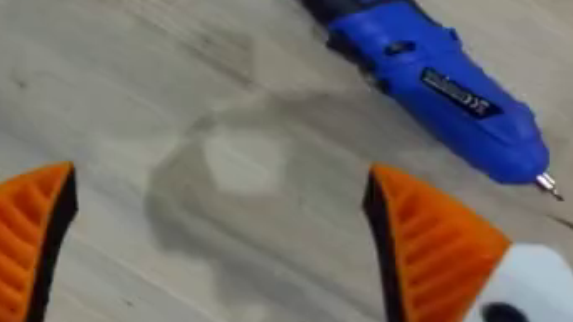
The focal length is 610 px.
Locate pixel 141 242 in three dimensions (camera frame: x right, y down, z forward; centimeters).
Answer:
(-9.9, 5.5, 40.9)

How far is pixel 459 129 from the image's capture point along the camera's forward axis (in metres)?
0.378

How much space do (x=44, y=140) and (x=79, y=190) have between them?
0.137 ft

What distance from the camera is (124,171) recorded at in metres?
0.403

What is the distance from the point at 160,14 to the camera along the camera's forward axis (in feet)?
1.291

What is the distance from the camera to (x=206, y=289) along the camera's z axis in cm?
41.6

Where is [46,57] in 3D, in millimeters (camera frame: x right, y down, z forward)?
(-160, -69, 390)

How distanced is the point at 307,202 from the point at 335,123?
5.6cm

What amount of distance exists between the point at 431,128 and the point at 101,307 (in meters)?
0.247

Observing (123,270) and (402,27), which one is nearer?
(402,27)

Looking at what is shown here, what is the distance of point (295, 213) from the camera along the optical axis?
0.416m

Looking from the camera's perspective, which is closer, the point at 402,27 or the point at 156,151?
the point at 402,27

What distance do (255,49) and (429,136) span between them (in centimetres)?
12.8

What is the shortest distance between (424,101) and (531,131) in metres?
0.061

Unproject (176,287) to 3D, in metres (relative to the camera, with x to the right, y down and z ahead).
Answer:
(-0.075, 0.086, 0.414)

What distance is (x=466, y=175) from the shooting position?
0.423m

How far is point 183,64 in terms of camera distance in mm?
399

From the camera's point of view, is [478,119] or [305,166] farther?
[305,166]

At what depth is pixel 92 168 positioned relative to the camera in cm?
40.0

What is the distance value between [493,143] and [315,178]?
110 mm

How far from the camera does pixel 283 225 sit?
41.6 cm
